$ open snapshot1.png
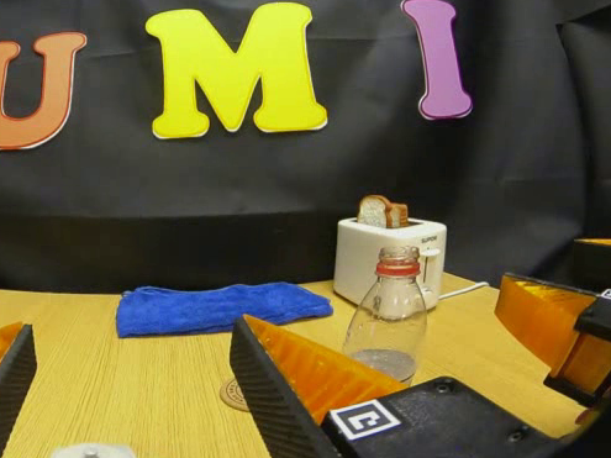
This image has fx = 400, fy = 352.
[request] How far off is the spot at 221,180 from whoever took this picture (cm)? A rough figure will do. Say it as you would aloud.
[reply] Sixty-seven centimetres.
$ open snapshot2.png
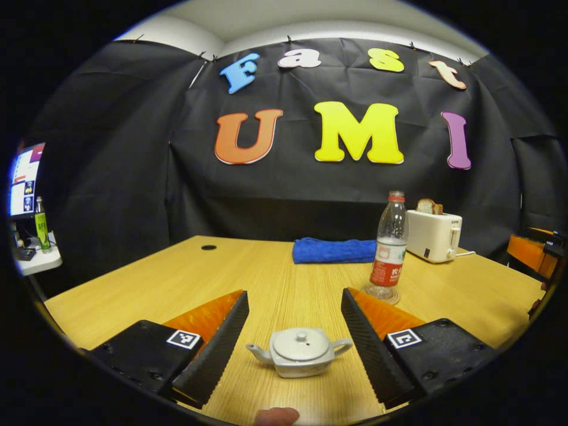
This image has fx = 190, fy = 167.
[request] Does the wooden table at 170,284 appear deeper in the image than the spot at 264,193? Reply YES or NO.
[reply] NO.
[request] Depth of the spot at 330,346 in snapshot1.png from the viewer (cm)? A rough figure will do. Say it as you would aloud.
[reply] Fifty-two centimetres.
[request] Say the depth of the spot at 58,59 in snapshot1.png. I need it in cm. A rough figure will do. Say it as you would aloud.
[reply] Fifty-seven centimetres.
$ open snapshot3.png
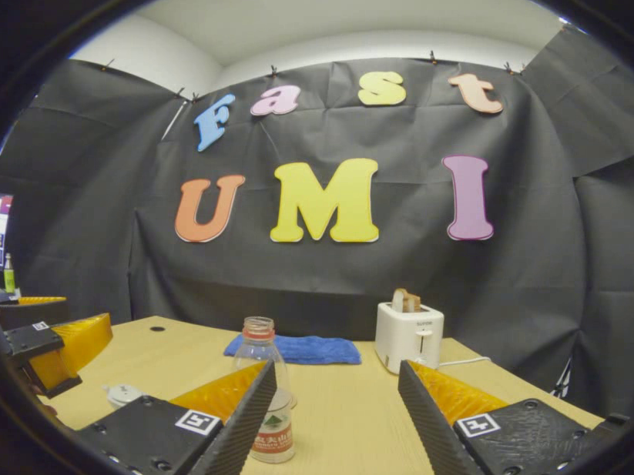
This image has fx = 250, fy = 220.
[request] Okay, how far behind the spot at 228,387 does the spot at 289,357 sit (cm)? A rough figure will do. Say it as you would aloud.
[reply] Forty-six centimetres.
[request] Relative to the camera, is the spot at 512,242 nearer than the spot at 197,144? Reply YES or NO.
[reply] YES.
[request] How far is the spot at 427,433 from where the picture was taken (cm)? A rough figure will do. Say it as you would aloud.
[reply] Seven centimetres.
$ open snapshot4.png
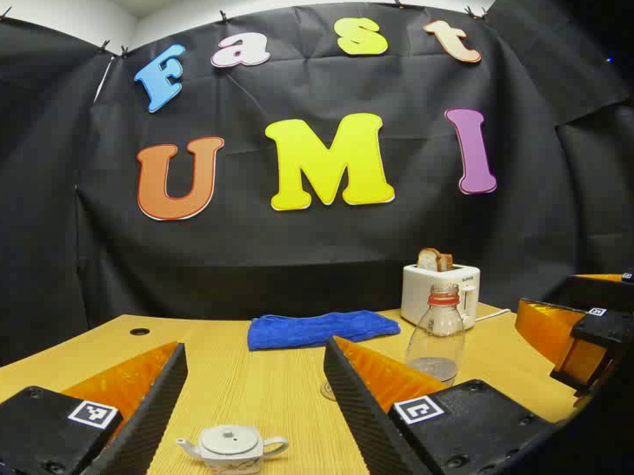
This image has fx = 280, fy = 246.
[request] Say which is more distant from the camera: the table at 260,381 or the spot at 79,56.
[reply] The spot at 79,56.
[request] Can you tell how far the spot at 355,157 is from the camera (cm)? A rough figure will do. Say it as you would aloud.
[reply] Seventy centimetres.
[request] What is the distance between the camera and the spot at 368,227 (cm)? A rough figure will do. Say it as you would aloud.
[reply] Seventy centimetres.
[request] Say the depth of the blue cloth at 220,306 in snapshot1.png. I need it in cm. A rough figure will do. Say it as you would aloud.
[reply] Fifty-nine centimetres.
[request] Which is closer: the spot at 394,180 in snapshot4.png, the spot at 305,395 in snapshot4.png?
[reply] The spot at 305,395 in snapshot4.png.
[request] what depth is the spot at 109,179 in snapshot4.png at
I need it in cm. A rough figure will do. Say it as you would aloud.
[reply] Sixty-seven centimetres.
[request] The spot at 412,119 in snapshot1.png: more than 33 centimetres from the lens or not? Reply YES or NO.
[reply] YES.
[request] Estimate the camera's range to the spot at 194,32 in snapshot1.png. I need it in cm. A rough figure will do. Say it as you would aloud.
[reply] Sixty-two centimetres.
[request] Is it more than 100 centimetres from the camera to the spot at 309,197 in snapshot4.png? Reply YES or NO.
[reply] NO.
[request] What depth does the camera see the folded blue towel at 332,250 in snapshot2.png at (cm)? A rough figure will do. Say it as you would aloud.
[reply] Fifty centimetres.
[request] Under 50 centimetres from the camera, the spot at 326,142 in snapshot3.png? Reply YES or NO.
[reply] NO.
